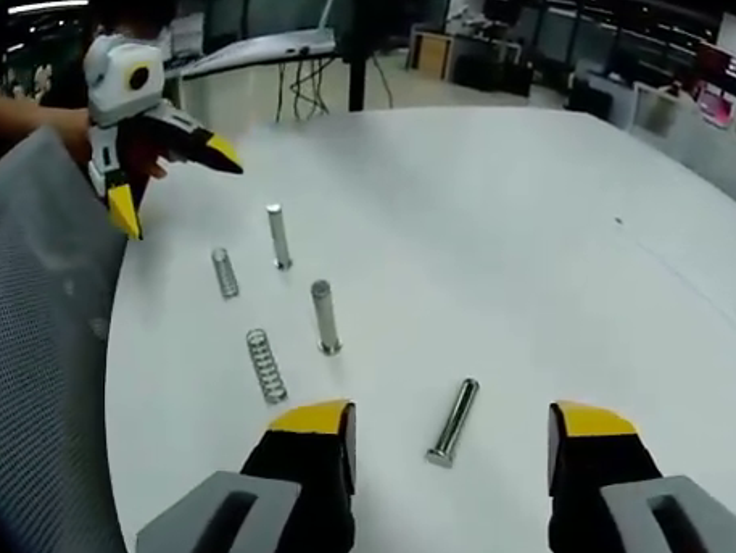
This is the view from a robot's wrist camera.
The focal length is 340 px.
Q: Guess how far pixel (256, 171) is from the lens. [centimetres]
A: About 44.1 cm.
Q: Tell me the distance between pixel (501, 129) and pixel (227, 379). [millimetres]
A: Around 658 mm.
